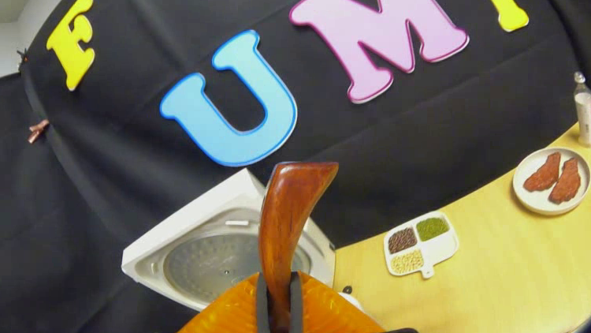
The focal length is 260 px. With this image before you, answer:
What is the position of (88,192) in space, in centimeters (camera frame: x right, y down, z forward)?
(-74.7, 11.6, 68.6)

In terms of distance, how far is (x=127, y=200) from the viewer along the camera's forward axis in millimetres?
707

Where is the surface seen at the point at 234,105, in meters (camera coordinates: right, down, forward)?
(-0.144, -0.165, 0.576)

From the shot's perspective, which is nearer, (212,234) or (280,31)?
(212,234)

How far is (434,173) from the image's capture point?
23.34 inches

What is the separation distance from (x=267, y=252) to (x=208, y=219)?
137 mm

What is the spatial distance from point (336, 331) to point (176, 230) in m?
0.195

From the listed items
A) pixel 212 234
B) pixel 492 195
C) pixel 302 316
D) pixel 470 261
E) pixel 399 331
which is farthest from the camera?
pixel 492 195

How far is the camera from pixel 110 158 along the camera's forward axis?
0.666 metres

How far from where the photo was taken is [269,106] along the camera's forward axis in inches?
22.34

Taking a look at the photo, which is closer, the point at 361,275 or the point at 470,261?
the point at 470,261

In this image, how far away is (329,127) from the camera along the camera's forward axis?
58.0 cm

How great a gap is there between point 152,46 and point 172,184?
1.522 ft

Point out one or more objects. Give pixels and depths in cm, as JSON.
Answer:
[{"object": "spoon", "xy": [286, 218], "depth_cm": 11.0}]

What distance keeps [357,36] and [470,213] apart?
0.511 metres

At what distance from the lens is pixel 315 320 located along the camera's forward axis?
8.8 cm

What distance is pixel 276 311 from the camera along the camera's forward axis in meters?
0.111

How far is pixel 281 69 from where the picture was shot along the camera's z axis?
0.530 m
